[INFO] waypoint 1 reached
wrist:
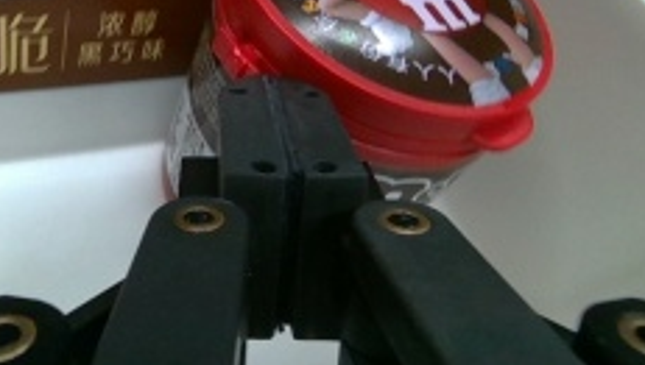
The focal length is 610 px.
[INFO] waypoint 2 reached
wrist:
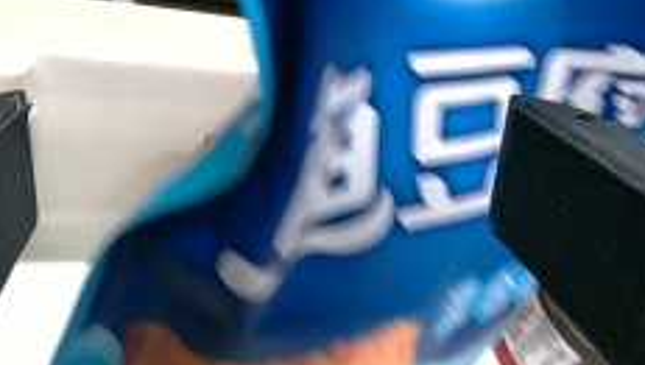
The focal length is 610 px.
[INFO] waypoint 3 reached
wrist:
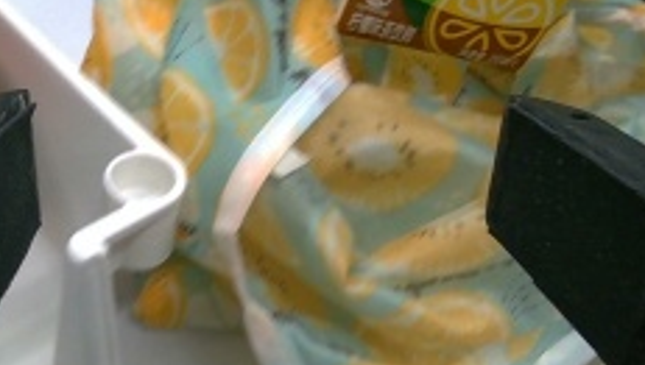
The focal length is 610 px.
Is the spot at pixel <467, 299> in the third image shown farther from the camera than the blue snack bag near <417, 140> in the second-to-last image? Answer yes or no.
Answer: Yes.
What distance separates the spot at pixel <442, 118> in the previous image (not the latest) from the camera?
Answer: ~5.0 in.
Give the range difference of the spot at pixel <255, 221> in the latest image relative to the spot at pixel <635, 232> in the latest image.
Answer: ~3.1 in.
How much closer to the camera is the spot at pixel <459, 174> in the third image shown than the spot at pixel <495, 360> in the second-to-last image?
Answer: 3.8 in.
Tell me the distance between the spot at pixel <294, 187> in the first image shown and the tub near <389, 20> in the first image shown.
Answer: ~1.6 in.
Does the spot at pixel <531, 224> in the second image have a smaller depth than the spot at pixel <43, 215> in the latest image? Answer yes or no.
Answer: Yes.
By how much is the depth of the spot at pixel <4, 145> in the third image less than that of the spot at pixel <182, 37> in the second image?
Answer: 13.2 in.
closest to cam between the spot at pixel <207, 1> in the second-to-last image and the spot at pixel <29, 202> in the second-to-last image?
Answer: The spot at pixel <29, 202> in the second-to-last image.
